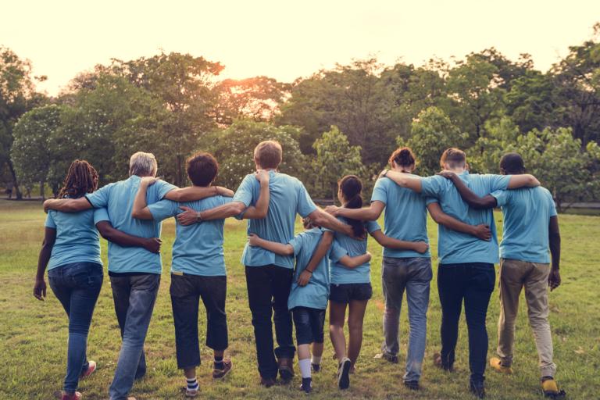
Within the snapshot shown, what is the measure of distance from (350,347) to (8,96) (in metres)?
57.8

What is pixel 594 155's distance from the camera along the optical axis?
2972cm

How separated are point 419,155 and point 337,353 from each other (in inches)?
1148

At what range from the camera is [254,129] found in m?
30.9

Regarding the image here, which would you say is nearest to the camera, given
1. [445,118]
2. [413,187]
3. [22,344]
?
[413,187]

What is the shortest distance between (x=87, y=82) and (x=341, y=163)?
45598 mm

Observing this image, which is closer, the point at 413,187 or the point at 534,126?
the point at 413,187

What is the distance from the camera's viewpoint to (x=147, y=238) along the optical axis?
4.79m

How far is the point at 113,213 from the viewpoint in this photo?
15.8 ft

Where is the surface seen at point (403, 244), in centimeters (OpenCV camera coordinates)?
(99, 42, 512)

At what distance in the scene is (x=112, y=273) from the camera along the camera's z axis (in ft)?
15.6

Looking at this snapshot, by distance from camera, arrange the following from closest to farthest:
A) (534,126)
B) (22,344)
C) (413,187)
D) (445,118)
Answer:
(413,187)
(22,344)
(445,118)
(534,126)

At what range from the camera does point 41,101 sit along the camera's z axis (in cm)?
5584

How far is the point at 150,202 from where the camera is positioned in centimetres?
481

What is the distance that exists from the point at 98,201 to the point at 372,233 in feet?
8.35

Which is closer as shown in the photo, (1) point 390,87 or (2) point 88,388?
(2) point 88,388

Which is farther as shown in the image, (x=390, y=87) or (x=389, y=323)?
(x=390, y=87)

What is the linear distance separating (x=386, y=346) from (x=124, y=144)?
34.5 m

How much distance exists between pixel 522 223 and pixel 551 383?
1500 mm

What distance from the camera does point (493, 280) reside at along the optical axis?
4977mm

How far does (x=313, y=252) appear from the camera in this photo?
5.16 meters

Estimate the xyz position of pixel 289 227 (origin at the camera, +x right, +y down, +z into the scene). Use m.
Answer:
(-0.10, 0.27, 5.16)

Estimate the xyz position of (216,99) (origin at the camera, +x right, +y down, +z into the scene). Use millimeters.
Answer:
(-5301, -6337, 33969)
